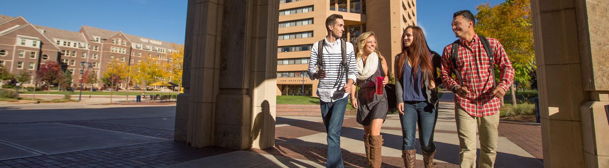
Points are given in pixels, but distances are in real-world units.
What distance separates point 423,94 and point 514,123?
10.8m

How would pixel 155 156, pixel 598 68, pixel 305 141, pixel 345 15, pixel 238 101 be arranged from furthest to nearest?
pixel 345 15 → pixel 305 141 → pixel 238 101 → pixel 155 156 → pixel 598 68

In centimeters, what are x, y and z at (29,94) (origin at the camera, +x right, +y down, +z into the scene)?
(-3503, 138, 3562)

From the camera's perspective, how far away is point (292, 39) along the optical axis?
52.3m

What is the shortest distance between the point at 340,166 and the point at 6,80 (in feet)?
249

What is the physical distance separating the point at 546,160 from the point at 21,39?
9087 centimetres

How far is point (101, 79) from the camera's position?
77.8 m

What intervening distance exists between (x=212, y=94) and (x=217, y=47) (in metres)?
0.89

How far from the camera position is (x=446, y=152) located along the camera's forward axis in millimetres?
4809

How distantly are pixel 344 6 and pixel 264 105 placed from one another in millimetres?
50985

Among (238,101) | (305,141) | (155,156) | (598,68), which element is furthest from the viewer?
(305,141)

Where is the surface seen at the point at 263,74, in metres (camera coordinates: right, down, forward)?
(-0.75, -0.17, 5.07)

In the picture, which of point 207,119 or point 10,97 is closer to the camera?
point 207,119

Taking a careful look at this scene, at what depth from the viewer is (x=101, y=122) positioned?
351 inches

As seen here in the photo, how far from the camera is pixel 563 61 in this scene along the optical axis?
2777 mm

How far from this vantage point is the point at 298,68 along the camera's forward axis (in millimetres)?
51094

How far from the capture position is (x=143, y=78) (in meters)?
37.8

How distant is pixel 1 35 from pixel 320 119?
81.9m

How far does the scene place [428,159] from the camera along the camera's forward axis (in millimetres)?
3170

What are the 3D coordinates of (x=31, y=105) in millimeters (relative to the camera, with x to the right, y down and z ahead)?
(-18461, 1479, 18906)

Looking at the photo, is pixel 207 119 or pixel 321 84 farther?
pixel 207 119

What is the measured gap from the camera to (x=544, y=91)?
290cm
